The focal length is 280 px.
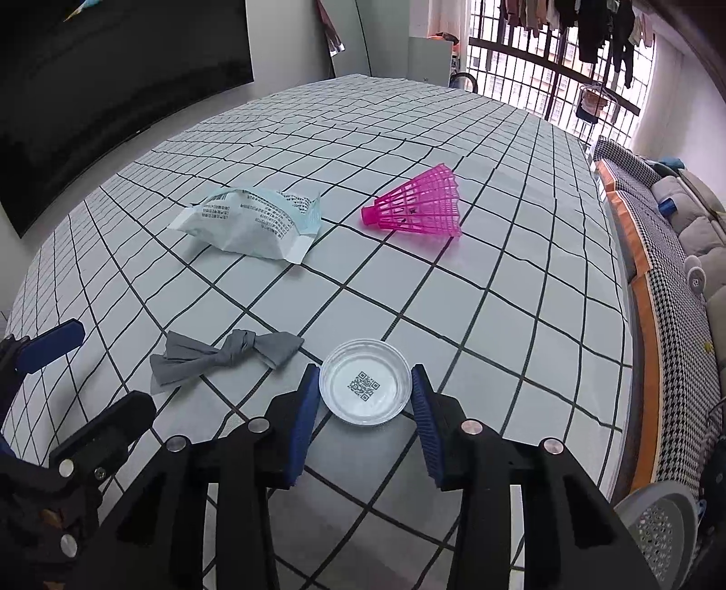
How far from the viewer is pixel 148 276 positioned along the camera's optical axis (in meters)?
0.176

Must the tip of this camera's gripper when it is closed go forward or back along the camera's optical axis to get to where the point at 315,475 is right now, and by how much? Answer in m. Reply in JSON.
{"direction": "back", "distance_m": 0.023}

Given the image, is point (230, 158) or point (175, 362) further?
point (230, 158)

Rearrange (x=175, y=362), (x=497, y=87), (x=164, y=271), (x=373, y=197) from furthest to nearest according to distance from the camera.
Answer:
(x=497, y=87)
(x=373, y=197)
(x=164, y=271)
(x=175, y=362)

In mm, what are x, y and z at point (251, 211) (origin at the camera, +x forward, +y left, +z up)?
(164, 74, 65)

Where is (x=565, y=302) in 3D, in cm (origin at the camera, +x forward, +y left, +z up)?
(16.0, -14.3, 0.6)

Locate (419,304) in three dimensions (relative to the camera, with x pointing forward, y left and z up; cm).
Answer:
(16.0, -3.2, 0.3)

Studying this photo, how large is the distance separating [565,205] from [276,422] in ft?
1.100

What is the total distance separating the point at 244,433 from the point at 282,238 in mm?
124

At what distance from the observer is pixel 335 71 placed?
139.3 cm

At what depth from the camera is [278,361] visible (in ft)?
0.436

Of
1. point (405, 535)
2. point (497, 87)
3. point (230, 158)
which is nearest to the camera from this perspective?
point (405, 535)

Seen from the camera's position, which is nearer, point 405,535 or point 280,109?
point 405,535

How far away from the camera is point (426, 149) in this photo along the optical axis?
29.3 centimetres

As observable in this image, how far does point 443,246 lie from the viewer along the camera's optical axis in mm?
188

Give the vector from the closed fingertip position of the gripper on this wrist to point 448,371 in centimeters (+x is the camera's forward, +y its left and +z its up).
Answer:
(0.6, -4.2, 0.5)

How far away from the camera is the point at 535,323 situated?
0.494ft

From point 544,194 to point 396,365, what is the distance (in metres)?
0.268

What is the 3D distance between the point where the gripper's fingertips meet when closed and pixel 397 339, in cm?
3.2

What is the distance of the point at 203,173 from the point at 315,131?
166mm

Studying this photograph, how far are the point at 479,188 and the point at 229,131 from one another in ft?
1.415

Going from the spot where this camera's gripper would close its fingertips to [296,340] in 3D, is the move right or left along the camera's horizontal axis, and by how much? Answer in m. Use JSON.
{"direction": "left", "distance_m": 0.037}

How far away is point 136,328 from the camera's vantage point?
14.8cm

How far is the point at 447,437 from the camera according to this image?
7.5 centimetres

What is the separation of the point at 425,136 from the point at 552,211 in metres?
0.200

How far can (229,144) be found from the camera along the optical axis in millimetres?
333
